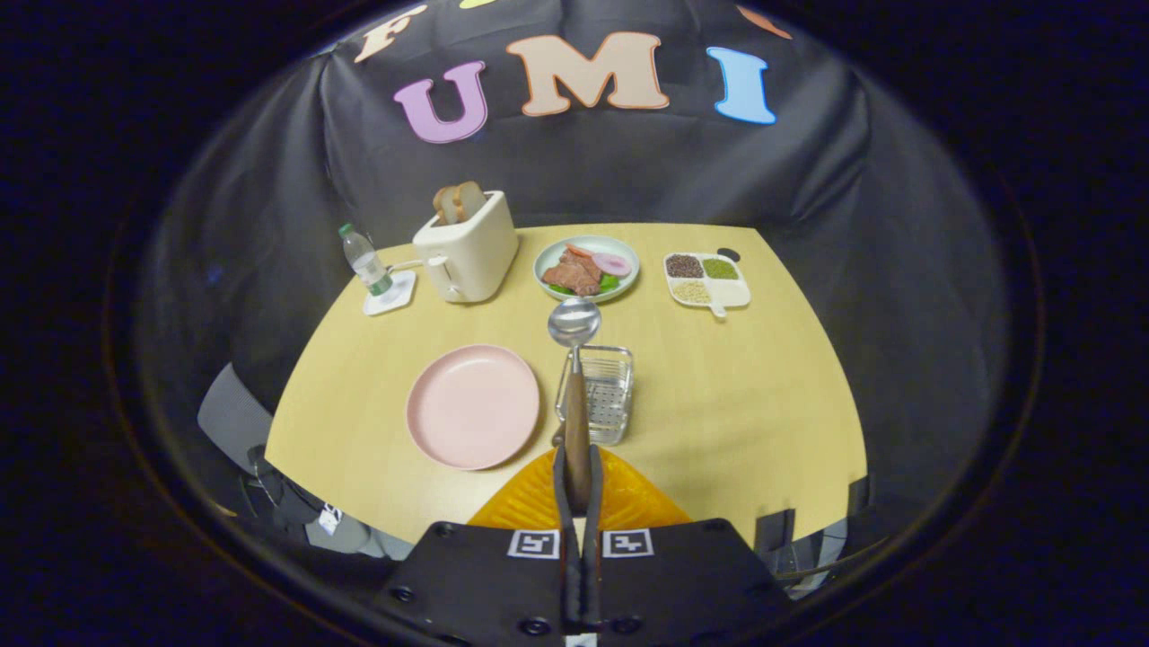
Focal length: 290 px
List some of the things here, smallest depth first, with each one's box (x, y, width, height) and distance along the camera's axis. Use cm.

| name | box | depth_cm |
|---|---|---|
| metal wire basket | [555, 345, 79, 100] | 37.6 |
| pink plate | [406, 344, 133, 126] | 39.7 |
| plastic water bottle | [338, 224, 54, 72] | 45.5 |
| white toaster | [413, 191, 106, 112] | 46.0 |
| white divided tray | [662, 253, 88, 65] | 49.3 |
| cooked meat | [542, 261, 58, 36] | 51.2 |
| white coaster | [363, 270, 54, 46] | 58.5 |
| light green plate | [533, 235, 107, 68] | 59.7 |

